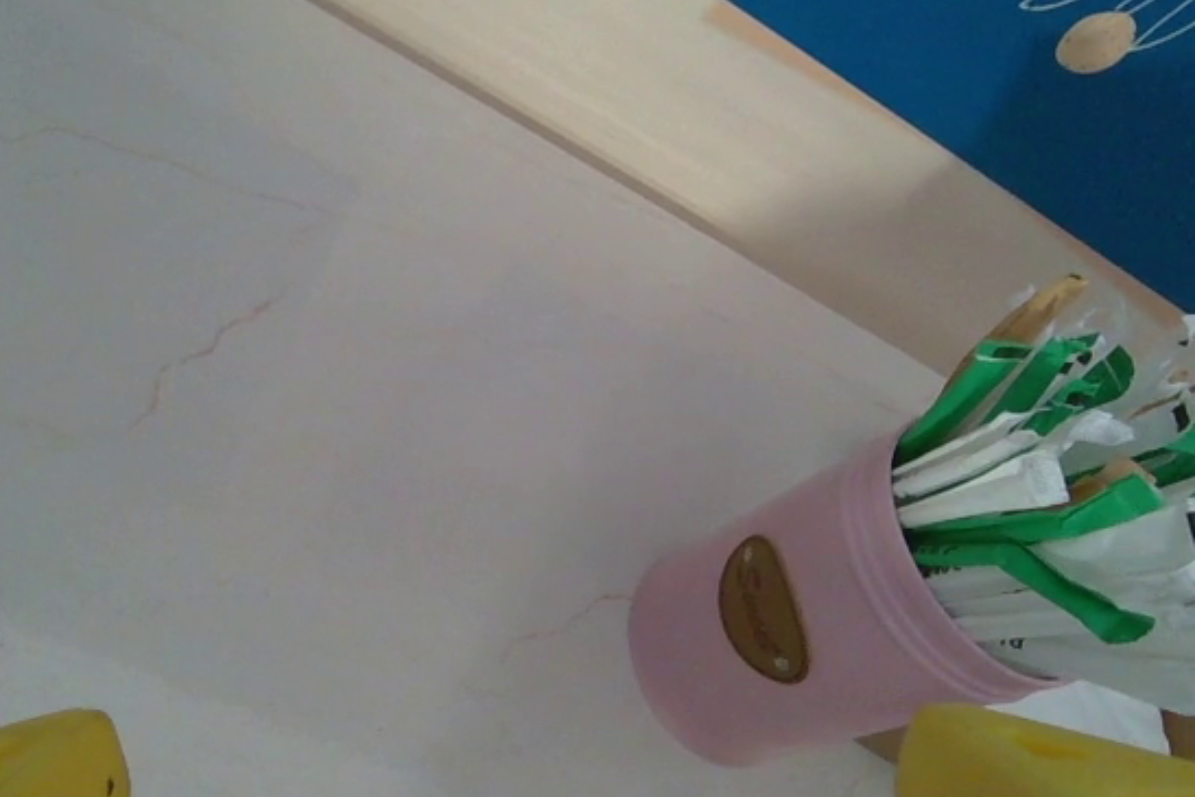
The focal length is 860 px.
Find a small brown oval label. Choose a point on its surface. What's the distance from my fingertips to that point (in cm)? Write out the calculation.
Where the fingertips would meet: pixel (511, 750), depth: about 9.4 cm
Small brown oval label: pixel (761, 616), depth: about 33.1 cm
Ahead = object depth - fingertip depth = 33.1 - 9.4 = 23.7 cm
Right of the fingertips: about 10.1 cm
Down from the fingertips: about 3.7 cm
Total distance = sqrt(ahead^2 + right^2 + down^2) = sqrt(23.7^2 + 10.1^2 + 3.7^2) = 26.0 cm
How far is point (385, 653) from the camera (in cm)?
34.4
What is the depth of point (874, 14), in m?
0.473
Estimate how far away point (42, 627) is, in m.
0.292
